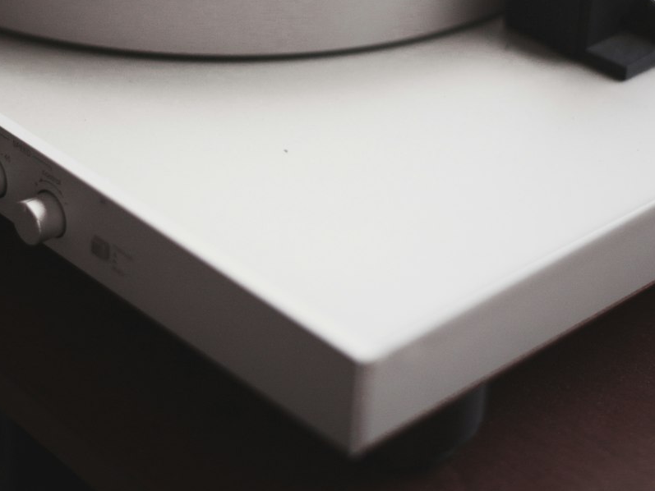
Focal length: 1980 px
The distance between the lens and the black plastic part at pixel (435, 433) is 0.625 meters.
Measured from the camera, the point at (283, 260) is 0.583 meters away.
Measured in 3D, the distance from the black plastic part at pixel (435, 433) to the point at (168, 112) is 0.135 meters.
From where the picture was taken, the point at (168, 112) is about 0.657 meters away.
The estimated distance from the point at (463, 155) to the point at (283, 260) is 0.084 meters.
